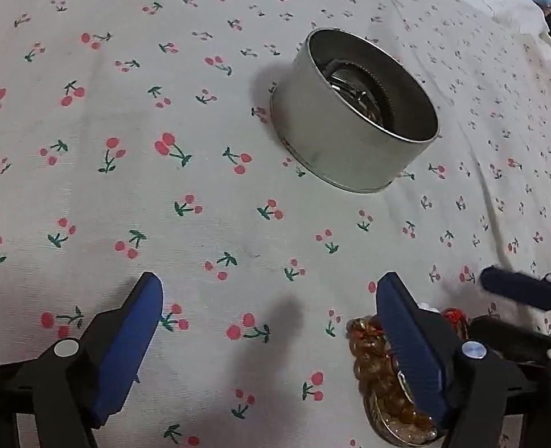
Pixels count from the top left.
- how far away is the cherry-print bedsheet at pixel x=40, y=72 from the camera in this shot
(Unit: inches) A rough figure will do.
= 6
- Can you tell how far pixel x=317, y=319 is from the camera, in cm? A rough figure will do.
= 16
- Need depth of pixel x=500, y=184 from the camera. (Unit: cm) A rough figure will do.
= 27
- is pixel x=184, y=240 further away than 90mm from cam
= yes
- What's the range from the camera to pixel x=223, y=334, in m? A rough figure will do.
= 0.14
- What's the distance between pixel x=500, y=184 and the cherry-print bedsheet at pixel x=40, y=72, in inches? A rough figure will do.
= 14
